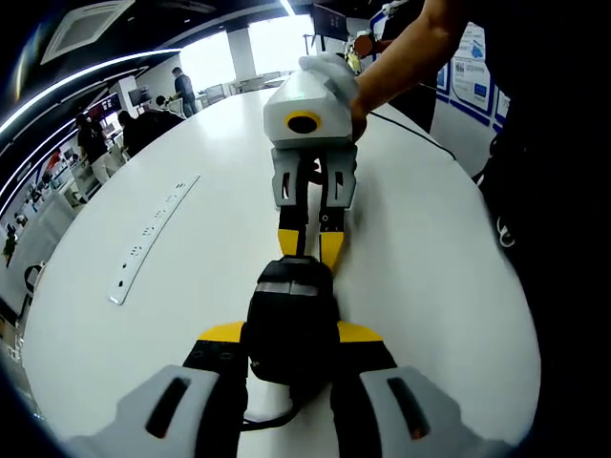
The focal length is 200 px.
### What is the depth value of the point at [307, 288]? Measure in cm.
9.3 centimetres

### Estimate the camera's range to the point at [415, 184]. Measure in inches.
11.3 inches

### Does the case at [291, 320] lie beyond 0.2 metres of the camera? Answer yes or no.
no

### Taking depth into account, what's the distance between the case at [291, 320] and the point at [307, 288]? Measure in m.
0.017 metres

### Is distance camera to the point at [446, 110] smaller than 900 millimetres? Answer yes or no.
no

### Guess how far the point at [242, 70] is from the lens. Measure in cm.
381.0 centimetres

